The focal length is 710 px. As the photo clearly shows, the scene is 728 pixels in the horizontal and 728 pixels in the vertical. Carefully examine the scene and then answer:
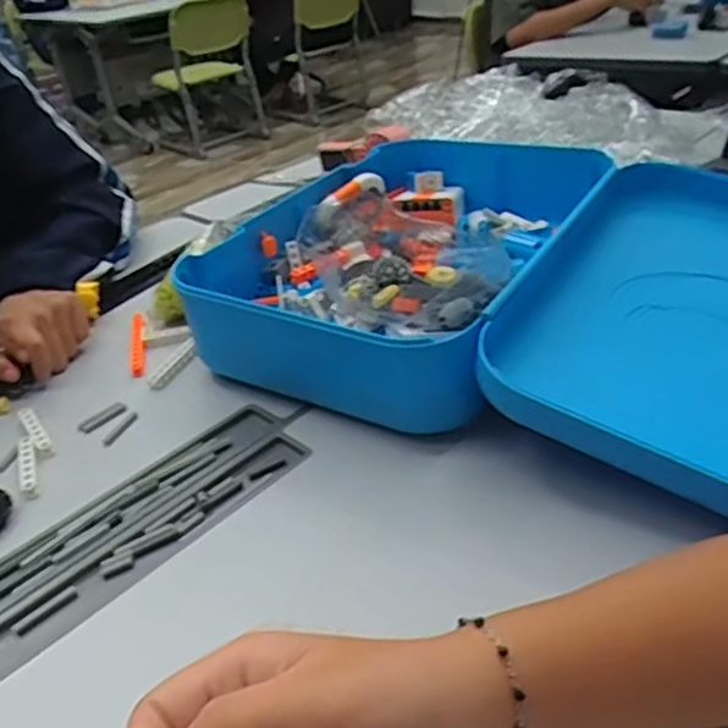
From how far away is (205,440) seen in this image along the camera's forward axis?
55.2 cm

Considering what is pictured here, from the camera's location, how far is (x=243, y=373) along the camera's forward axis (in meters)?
0.584

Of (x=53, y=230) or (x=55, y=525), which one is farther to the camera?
(x=53, y=230)

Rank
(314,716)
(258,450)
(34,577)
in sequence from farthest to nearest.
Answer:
(258,450), (34,577), (314,716)

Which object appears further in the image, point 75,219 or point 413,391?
point 75,219

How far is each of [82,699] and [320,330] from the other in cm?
26.3

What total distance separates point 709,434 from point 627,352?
97 millimetres

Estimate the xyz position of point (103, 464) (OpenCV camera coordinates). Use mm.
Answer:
(-197, 76, 539)

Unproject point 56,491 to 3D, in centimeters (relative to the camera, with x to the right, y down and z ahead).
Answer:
(-22.3, 9.3, 51.6)

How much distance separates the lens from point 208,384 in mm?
608

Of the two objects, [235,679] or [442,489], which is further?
[442,489]

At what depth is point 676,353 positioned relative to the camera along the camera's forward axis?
0.572 meters

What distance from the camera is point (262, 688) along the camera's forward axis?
226 mm

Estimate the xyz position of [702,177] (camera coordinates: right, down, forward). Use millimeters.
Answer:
(316, -174, 664)

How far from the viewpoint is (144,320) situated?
0.701 meters

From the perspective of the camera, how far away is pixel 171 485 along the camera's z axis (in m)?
0.510

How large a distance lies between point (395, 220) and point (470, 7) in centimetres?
138.9

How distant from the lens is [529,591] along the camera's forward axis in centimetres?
44.5

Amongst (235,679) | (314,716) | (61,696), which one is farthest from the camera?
(61,696)

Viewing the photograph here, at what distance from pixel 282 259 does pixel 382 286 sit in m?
0.146

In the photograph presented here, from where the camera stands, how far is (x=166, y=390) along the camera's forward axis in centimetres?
60.8

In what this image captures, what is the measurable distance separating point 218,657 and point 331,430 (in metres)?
0.295

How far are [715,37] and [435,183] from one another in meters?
1.159
